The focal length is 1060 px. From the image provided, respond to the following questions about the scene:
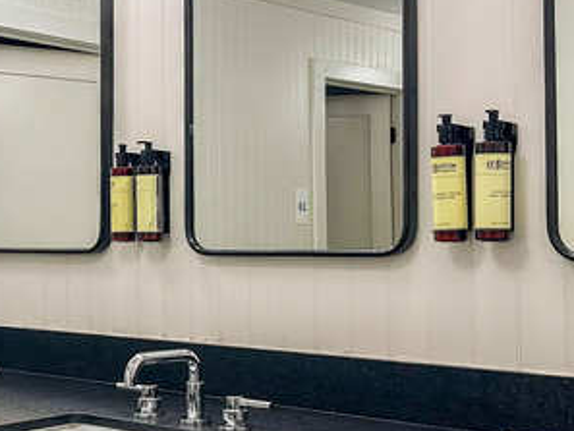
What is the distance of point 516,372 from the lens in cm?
164

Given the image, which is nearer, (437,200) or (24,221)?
(437,200)

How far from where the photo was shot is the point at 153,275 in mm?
2127

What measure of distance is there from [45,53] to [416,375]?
3.75ft

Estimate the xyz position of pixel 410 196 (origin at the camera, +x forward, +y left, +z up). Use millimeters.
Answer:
(1767, -199, 30)

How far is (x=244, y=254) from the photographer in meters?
1.97

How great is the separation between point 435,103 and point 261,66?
362 mm

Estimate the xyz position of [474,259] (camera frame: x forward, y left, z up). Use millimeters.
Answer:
(1707, -292, -72)

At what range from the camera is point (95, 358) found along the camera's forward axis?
7.15 ft

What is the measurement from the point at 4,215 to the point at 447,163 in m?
1.14

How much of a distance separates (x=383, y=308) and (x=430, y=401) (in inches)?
7.0

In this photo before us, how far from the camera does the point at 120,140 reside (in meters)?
2.20

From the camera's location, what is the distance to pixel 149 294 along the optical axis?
7.00 feet

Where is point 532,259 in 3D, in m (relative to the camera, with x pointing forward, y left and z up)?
(1.65, -0.37, -0.07)

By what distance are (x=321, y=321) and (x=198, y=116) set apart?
0.48 metres

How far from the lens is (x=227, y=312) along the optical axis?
201cm

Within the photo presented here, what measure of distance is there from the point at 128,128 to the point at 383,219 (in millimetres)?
652

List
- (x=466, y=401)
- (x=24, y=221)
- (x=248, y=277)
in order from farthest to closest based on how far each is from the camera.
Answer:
(x=24, y=221) > (x=248, y=277) > (x=466, y=401)

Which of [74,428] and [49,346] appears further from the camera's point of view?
[49,346]

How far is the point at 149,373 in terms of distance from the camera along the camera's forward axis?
207cm

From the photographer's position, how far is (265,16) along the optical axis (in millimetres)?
1975

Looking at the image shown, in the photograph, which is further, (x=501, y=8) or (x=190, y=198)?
(x=190, y=198)

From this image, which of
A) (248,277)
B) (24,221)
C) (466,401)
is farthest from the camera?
(24,221)
